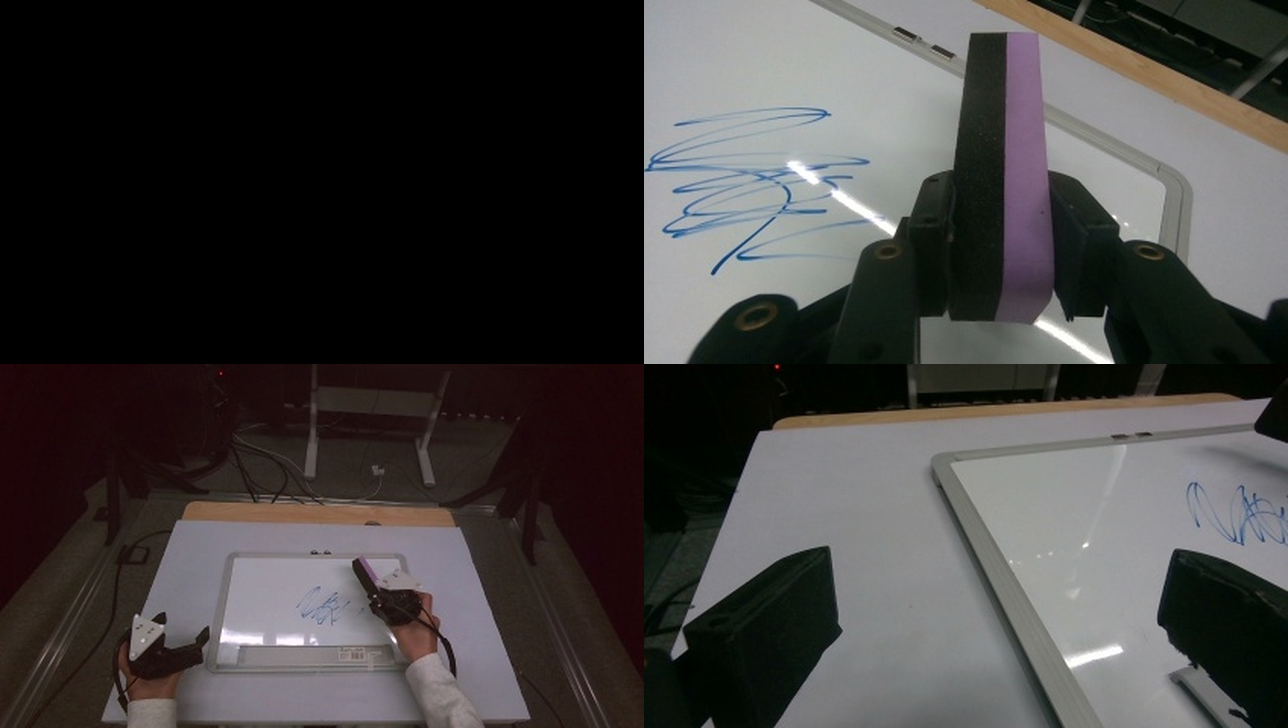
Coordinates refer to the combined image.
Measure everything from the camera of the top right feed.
Question: Camera-wise, the eraser @ (x=1001, y=175) or the spot at (x=682, y=250), which is closer? Tell me briefly.
Answer: Going with the eraser @ (x=1001, y=175).

Question: Camera-wise, the spot at (x=1245, y=132) or the spot at (x=1080, y=21), which is closer? Tell me briefly.
Answer: Going with the spot at (x=1245, y=132).

Question: Camera-wise, the spot at (x=966, y=25) or the spot at (x=842, y=104), which is closer? Tell me briefly.
Answer: Going with the spot at (x=842, y=104).

Question: From the camera, how far is the spot at (x=1191, y=233)? Tell me briefly.
Answer: Around 208 millimetres.

Question: Compute the norm of the vector from the spot at (x=1191, y=233) to the eraser @ (x=1001, y=175). Tell me briefly.
Answer: Around 181 millimetres, point to point.

Question: Guess how far the spot at (x=847, y=158) is from the lens. Tell me briefly.
Answer: 183 millimetres from the camera.

Question: How far is the spot at (x=847, y=158) from the spot at (x=842, y=104)? Tell me briefly.
Answer: Best guess: 43 millimetres.

